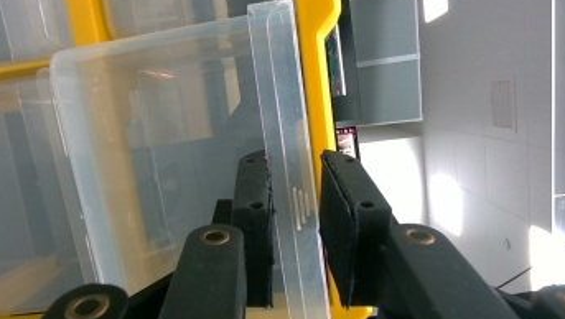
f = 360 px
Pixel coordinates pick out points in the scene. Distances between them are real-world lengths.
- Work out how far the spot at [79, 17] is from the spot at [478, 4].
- ~244 cm
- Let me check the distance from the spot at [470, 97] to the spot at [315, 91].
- ~257 cm
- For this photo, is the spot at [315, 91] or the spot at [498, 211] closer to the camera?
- the spot at [315, 91]
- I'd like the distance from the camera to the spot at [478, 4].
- ~209 cm
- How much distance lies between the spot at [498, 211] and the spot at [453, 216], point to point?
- ~57 cm
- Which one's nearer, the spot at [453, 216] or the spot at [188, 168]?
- the spot at [188, 168]
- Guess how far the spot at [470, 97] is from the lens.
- ~238 cm
